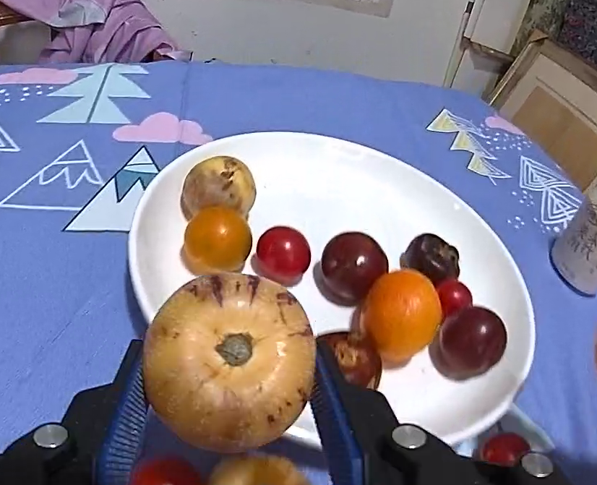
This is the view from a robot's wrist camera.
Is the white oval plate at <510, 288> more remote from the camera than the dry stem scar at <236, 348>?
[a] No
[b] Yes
b
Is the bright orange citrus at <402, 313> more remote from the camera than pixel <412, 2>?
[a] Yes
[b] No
b
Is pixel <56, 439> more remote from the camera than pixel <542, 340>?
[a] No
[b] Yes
a
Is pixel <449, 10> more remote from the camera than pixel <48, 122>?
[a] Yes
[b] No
a
